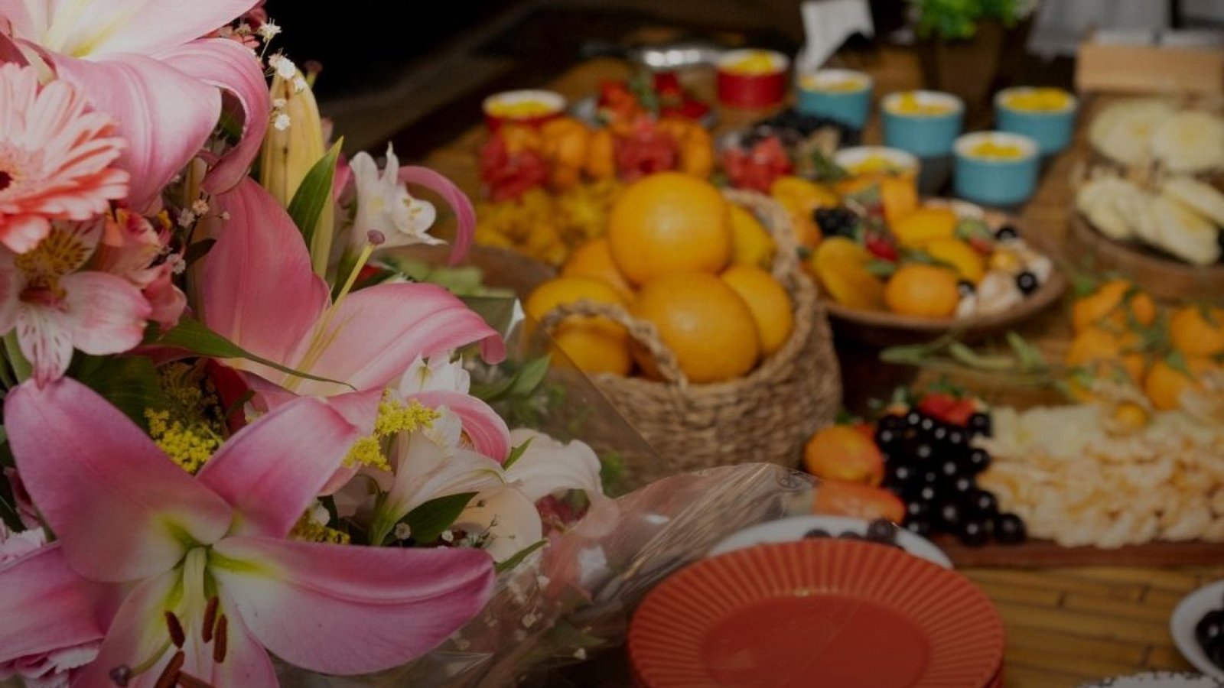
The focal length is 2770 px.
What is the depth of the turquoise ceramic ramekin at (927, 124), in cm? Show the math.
Opposite edges: (881, 124), (962, 124)
Real size: about 7.9 cm
Size in the image = 962 - 881 = 81 px
Distance = focal length * real size / size in the image = 2770 * 7.9 / 81 = 270.2 cm
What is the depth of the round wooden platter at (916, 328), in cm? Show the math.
Opposite edges: (853, 339), (1045, 240)
Real size: about 17.2 cm
Size in the image = sqrt((1045 - 853)^2 + (339 - 240)^2) = 216 px
Distance = focal length * real size / size in the image = 2770 * 17.2 / 216 = 220.6 cm
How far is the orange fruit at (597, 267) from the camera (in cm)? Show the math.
Opposite edges: (563, 266), (633, 292)
Real size: about 5.7 cm
Size in the image = sqrt((633 - 563)^2 + (292 - 266)^2) = 75 px
Distance = focal length * real size / size in the image = 2770 * 5.7 / 75 = 210.5 cm
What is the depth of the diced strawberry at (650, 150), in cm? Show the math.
Opposite edges: (613, 153), (679, 153)
Real size: about 5.8 cm
Size in the image = 679 - 613 = 66 px
Distance = focal length * real size / size in the image = 2770 * 5.8 / 66 = 243.4 cm
